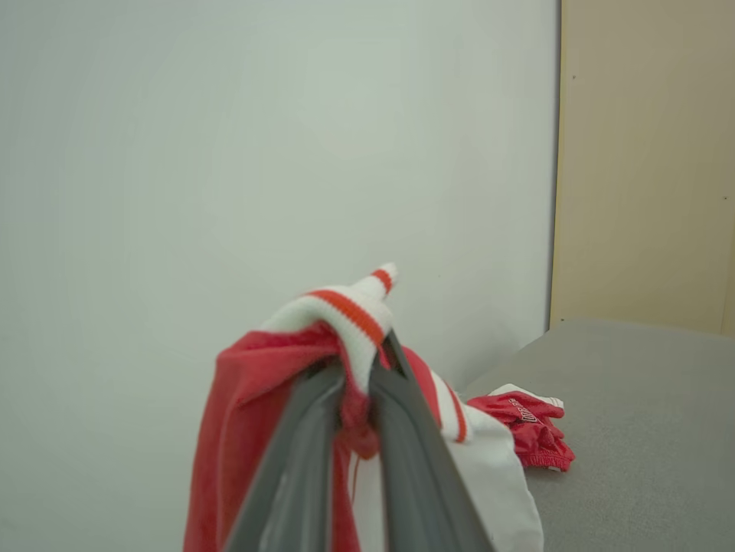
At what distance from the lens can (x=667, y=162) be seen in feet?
3.60

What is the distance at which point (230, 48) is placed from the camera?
23.65 inches

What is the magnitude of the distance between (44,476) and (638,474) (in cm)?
80.2

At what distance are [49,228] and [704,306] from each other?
152.3cm

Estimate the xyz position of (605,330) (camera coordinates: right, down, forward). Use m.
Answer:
(0.653, 0.151, 1.045)

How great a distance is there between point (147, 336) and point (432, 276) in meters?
0.70

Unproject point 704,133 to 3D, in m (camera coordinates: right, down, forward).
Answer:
(0.901, -0.380, 1.026)

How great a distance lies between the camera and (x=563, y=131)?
1.28 m

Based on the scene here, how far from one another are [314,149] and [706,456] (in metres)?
0.80

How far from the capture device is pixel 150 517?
0.54 m

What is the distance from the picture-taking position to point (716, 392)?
2.262ft

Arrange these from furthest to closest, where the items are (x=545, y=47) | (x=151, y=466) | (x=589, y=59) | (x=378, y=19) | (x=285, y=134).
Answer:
1. (x=545, y=47)
2. (x=589, y=59)
3. (x=378, y=19)
4. (x=285, y=134)
5. (x=151, y=466)

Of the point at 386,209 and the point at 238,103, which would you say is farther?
the point at 386,209

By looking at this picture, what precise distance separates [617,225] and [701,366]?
56.0 centimetres

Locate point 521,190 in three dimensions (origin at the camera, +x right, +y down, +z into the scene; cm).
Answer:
(53.7, -29.9, 135.3)

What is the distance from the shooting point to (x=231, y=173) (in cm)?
61.7

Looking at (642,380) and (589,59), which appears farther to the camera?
(589,59)

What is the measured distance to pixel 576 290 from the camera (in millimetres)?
1340

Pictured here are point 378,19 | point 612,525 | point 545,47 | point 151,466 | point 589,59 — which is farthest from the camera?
point 545,47

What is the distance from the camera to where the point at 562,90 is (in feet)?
4.16

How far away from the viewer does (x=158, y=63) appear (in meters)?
0.53

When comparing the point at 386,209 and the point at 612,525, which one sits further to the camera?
the point at 386,209

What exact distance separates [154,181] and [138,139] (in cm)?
6.0
